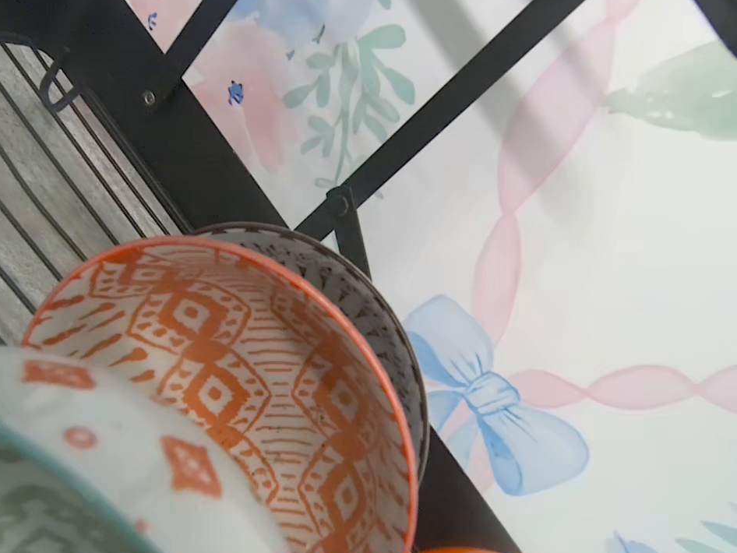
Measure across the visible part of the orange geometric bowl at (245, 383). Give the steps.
Actual span ≈ 11.0 cm
Opposite edges: (105, 258), (413, 532)
Apparent span = √((413 − 105)² + (532 − 258)²) = 412 px
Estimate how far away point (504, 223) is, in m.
0.307
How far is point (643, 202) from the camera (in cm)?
28.0
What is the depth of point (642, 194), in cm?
27.9
